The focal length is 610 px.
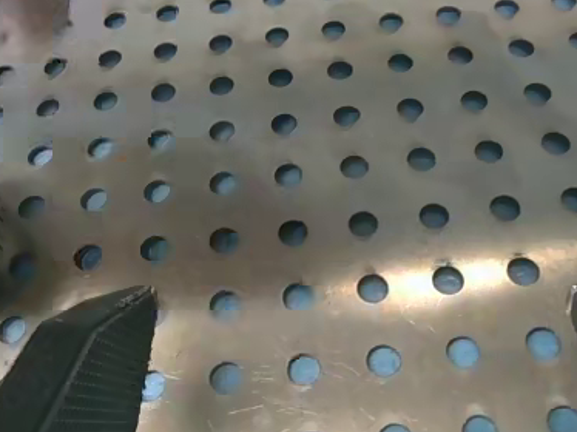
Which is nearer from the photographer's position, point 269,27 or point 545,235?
point 545,235

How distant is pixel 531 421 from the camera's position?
0.12 meters

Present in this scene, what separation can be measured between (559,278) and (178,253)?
8.6cm

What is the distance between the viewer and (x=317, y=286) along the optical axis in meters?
0.14

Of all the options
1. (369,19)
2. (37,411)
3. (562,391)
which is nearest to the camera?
(37,411)

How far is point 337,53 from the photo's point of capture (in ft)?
0.57

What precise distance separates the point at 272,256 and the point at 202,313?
2.0 cm

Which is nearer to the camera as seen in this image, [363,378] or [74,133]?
[363,378]

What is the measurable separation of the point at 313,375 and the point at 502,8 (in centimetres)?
12.7

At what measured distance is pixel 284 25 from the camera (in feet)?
0.60

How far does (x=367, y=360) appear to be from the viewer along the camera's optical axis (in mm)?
126

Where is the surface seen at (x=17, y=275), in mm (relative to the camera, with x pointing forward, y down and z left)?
(141, 14, 63)

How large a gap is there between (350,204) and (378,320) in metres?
0.03

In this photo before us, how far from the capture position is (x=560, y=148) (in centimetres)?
15.3

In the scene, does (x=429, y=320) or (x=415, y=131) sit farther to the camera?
(x=415, y=131)

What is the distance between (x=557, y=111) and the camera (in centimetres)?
15.8

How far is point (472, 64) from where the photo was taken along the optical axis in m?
0.17

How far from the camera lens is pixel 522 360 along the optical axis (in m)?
0.12

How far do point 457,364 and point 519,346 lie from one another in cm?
1.4

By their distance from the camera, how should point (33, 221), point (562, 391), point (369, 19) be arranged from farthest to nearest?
point (369, 19) > point (33, 221) > point (562, 391)

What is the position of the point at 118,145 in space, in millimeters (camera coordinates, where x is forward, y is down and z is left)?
(162, -18, 45)

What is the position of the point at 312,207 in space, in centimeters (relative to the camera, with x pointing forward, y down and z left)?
(14.7, -0.2, -0.6)

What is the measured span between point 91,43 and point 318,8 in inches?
2.70
